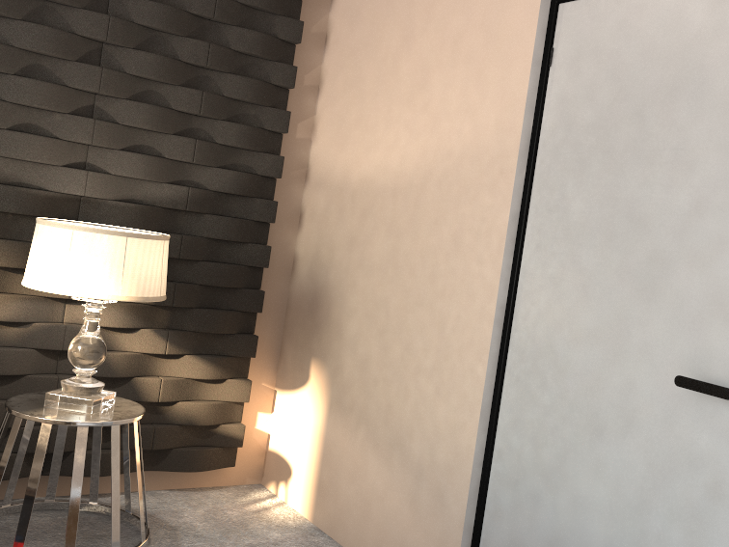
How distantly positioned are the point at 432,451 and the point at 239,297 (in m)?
1.26

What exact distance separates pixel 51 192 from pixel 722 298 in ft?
8.04

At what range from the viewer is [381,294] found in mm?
3281

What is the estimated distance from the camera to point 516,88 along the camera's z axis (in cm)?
270

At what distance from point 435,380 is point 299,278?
45.3 inches

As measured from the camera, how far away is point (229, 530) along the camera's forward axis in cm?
338

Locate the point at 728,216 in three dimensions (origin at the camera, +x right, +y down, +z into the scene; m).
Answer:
(0.91, -0.14, 2.03)

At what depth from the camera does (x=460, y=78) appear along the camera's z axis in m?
2.97

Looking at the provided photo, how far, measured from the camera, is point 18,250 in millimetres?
3266

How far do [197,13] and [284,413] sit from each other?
175 cm

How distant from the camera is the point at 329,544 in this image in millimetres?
3345

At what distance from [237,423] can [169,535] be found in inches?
26.6

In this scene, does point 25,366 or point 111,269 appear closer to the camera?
point 111,269

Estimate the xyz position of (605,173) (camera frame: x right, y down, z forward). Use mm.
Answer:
(699, -292, 2407)

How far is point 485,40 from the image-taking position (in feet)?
9.42

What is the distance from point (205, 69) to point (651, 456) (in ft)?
7.86

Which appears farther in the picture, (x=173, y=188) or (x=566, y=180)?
(x=173, y=188)

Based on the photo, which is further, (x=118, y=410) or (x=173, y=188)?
(x=173, y=188)

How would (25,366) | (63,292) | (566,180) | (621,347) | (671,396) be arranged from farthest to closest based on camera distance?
1. (25,366)
2. (63,292)
3. (566,180)
4. (621,347)
5. (671,396)

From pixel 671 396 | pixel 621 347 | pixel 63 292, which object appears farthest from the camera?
pixel 63 292

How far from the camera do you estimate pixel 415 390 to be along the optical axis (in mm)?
3027

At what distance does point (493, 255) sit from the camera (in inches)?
107

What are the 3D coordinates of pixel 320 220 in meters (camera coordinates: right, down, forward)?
(-0.19, -0.23, 3.77)
